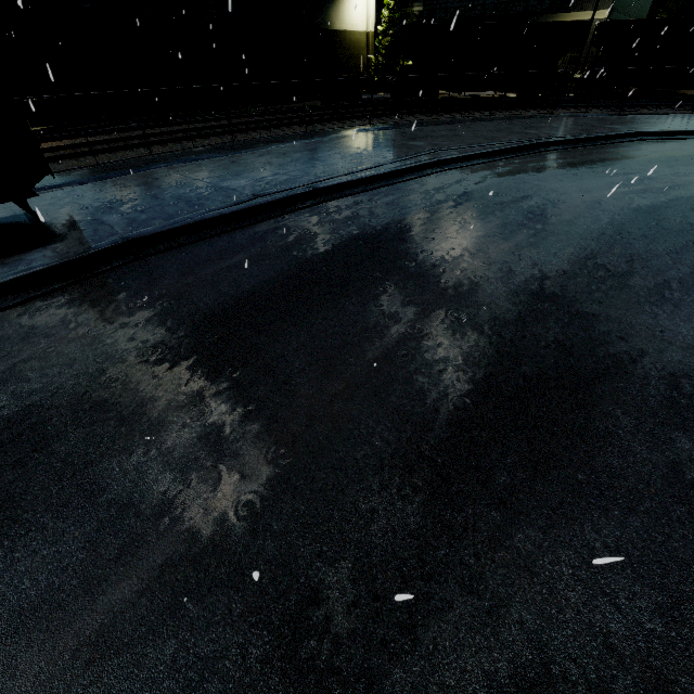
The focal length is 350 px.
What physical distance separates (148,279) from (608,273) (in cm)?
815

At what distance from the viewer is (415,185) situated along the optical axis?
10391 millimetres

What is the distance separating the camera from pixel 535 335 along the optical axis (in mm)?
4773

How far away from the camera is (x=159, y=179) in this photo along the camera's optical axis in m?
10.5

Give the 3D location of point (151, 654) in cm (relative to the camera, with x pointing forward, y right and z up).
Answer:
(228, -128, -202)

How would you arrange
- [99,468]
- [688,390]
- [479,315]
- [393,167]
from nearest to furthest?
[99,468], [688,390], [479,315], [393,167]

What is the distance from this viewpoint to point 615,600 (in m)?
2.46

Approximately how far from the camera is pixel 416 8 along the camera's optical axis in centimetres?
3584

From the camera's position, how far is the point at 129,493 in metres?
3.13

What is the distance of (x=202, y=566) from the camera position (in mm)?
2670

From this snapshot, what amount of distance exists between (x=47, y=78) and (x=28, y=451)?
2710 centimetres

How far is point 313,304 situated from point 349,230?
3.08 meters

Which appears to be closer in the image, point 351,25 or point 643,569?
point 643,569

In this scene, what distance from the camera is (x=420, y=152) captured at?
1266cm

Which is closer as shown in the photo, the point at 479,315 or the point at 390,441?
the point at 390,441

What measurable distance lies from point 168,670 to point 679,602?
349cm

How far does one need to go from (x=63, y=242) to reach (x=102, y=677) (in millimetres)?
7546

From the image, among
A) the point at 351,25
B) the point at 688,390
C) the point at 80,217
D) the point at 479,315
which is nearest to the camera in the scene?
the point at 688,390

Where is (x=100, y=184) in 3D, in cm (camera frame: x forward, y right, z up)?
(1019, -724, 476)

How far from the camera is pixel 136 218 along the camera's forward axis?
7926mm

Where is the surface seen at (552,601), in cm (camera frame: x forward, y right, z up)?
(246, 146, -180)

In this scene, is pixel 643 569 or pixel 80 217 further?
pixel 80 217

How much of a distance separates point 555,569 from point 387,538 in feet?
4.14
